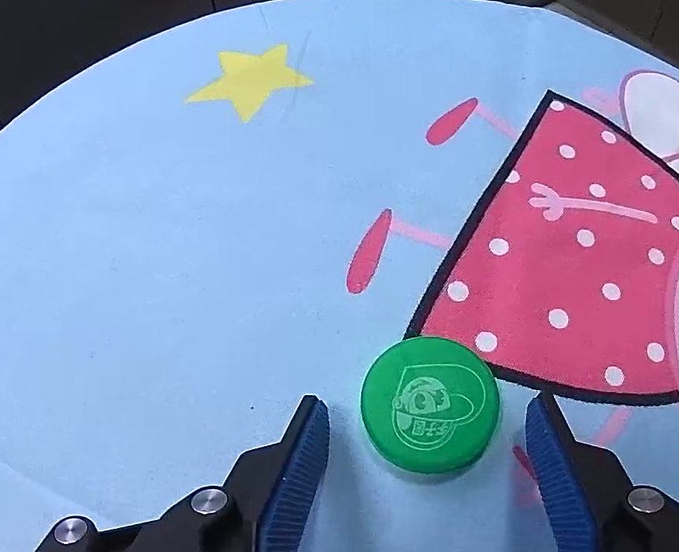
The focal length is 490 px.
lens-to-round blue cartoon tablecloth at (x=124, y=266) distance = 16.1 cm
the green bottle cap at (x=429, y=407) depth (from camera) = 12.2 cm
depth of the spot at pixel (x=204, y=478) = 12.6 cm
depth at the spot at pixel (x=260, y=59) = 20.7 cm
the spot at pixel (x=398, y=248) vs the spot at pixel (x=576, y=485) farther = The spot at pixel (x=398, y=248)
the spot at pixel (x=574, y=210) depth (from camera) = 15.6 cm
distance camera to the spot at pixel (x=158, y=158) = 18.3 cm
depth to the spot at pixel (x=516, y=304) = 14.2 cm
